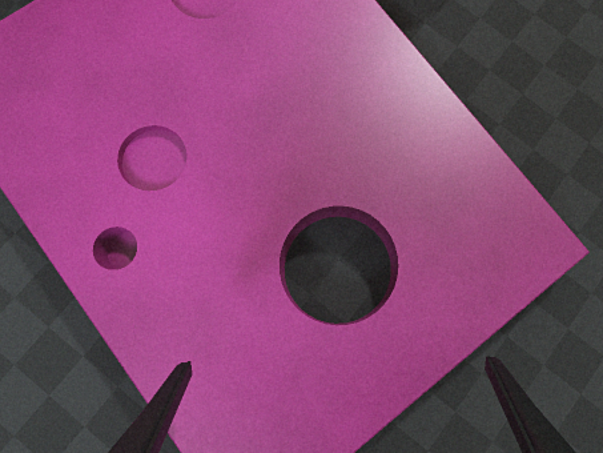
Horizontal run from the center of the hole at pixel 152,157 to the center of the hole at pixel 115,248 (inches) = 1.2
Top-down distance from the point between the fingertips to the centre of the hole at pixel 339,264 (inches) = 1.1
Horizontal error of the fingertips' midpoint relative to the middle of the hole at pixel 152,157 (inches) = 3.5
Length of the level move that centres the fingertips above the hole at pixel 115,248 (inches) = 3.1
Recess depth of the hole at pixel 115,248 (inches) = 0.4
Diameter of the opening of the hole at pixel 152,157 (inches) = 0.9
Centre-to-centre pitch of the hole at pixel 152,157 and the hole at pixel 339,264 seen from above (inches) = 2.8
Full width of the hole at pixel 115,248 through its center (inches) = 0.5
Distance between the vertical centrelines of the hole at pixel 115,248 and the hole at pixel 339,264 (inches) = 2.8
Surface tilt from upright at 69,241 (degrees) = 90
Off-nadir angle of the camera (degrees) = 10
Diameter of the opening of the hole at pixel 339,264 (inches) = 1.5
